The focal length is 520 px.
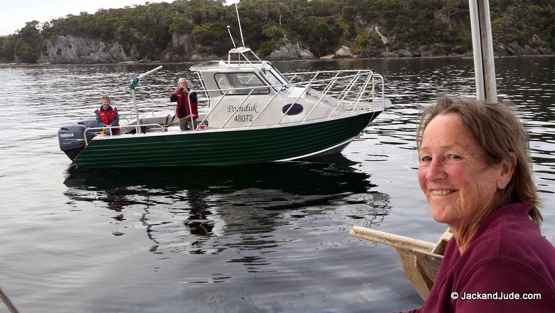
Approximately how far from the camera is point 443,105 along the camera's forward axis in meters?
2.05

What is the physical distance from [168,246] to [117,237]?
1.27 meters

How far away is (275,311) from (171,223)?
436cm

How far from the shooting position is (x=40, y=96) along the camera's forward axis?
132 ft

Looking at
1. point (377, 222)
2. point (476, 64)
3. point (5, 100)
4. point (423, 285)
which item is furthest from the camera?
point (5, 100)

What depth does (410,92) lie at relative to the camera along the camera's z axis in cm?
3228

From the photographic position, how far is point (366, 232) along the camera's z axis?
12.2 ft

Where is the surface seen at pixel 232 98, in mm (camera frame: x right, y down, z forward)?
(-1238, -1593, 14398)

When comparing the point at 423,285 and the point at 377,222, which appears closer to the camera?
the point at 423,285

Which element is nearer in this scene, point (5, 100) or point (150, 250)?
point (150, 250)

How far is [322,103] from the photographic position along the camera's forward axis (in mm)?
14320

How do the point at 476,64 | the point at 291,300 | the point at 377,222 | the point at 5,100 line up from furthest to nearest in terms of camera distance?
the point at 5,100
the point at 377,222
the point at 291,300
the point at 476,64

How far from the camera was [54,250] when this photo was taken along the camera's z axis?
29.5 ft

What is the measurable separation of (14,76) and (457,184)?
81.6 meters

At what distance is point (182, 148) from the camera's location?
46.6 feet

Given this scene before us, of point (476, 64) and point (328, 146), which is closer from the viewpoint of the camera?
point (476, 64)

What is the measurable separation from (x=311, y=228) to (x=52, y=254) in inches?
177

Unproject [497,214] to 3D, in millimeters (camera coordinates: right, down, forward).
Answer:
(795, 209, 1885)

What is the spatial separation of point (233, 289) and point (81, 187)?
25.5 feet

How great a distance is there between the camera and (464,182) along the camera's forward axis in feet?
6.49

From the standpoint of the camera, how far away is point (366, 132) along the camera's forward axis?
1966cm

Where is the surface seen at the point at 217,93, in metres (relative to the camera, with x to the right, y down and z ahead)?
(-1.76, -1.85, 15.27)

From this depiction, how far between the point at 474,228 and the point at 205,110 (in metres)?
20.6
